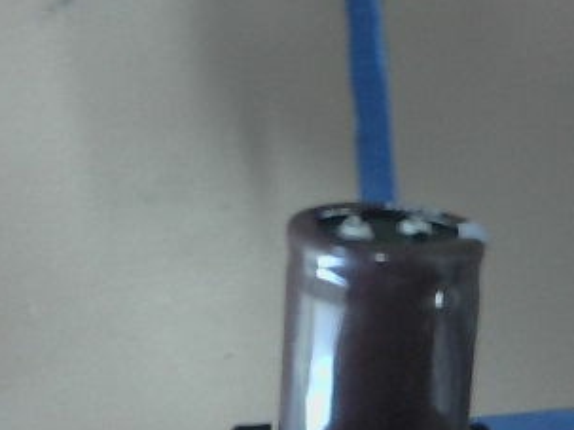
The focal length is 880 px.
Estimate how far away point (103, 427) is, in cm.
27.1
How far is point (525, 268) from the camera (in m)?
0.26
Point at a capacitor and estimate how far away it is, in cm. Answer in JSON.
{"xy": [383, 277], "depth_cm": 12.2}
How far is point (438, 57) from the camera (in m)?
0.25
